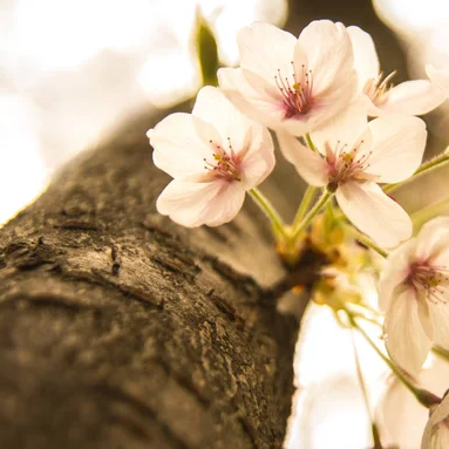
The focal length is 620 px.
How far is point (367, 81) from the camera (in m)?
0.151
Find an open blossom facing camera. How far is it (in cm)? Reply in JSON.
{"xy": [443, 291], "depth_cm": 14.1}
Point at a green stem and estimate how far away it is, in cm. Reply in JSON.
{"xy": [365, 390], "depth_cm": 16.2}
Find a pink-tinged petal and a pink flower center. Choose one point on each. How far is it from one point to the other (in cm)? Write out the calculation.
Pink-tinged petal: at (201, 202), depth ≈ 14.0 cm
Pink flower center: at (296, 90), depth ≈ 14.3 cm
Gap in the image plane ≈ 3.3 cm
Depth gap = 14.3 − 14.0 = 0.3 cm
Total distance = √(gap in the image plane² + depth gap²) = √(3.3² + 0.3²) = 3.3 cm
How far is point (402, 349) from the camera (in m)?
0.133
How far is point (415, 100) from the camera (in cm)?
14.7
